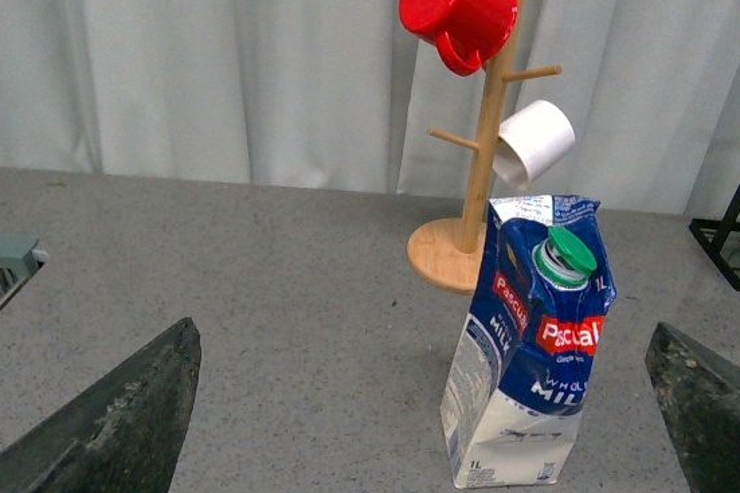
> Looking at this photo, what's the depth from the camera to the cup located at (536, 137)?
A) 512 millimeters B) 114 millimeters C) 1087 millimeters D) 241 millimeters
A) 512 millimeters
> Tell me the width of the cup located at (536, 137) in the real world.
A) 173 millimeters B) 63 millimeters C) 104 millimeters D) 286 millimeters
B) 63 millimeters
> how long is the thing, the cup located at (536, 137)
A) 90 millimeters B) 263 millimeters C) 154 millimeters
A) 90 millimeters
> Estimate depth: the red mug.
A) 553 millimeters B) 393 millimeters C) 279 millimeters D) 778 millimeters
B) 393 millimeters
